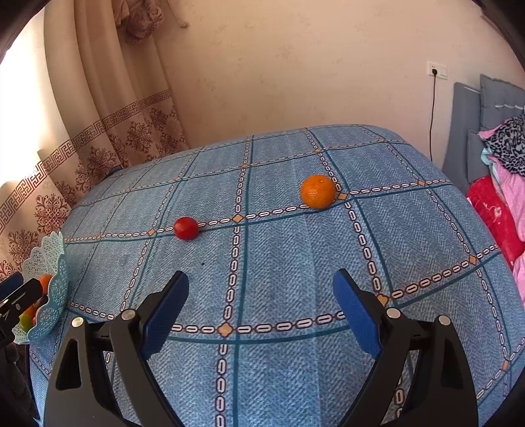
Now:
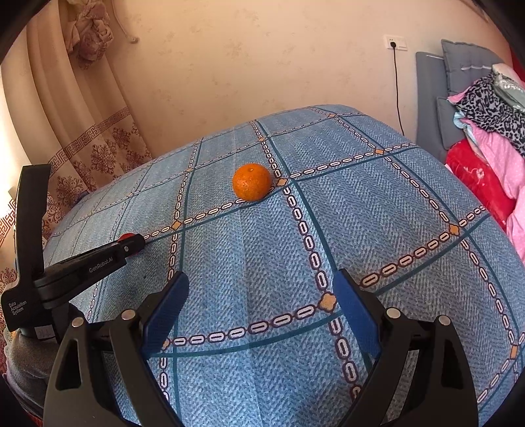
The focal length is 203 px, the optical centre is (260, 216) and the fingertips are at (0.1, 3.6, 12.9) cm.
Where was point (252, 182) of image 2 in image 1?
[323, 193]
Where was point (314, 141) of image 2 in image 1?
[369, 163]
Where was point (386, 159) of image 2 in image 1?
[426, 191]
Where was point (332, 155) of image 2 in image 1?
[384, 179]
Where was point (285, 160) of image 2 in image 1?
[345, 177]
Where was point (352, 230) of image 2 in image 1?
[400, 247]
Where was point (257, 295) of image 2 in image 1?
[324, 292]
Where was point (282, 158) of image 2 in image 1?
[342, 174]
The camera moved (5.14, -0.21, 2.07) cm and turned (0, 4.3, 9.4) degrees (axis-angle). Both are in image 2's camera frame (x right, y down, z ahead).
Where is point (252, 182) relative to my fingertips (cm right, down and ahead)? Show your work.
In image 1: (323, 193)
Lens distortion: small
Corrected for the turn = (323, 193) rotated by (0, -4.3, -9.4) degrees = (302, 185)
Shift in x = 302 - 252 = 50 px
Pixels from centre = 302 - 260 = 42 px
Depth = (focal length * move right - pixels from centre * move ahead) / shift = (203 * 5.14 - 42 * 2.07) / 50 = (1043.42 - 86.94) / 50 = 956.48 / 50 = 19.1 cm
Right of the camera = (x - centre x) * depth / focal length = (252 - 260) * 19.1 / 203 = -0.8 cm
Down from the camera = (y - centre y) * depth / focal length = (182 - 216) * 19.1 / 203 = -3.2 cm
Offset = (right, down, depth) - fingertips = (-0.8, -3.2, 19.1) - (0.1, 3.6, 12.9) = (-0.9, -6.8, 6.2) cm
Between the fingers? no
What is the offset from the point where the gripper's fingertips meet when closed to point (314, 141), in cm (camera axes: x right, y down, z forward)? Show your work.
In image 1: (369, 163)
Lens distortion: too large to triangulate
Depth ~ 24.0 cm
Right of the camera ~ 6.9 cm
Down from the camera ~ -9.7 cm
Offset = (right, down, depth) - fingertips = (6.9, -9.7, 24.0) - (0.1, 3.6, 12.9) = (6.8, -13.3, 11.1) cm
Between the fingers? no
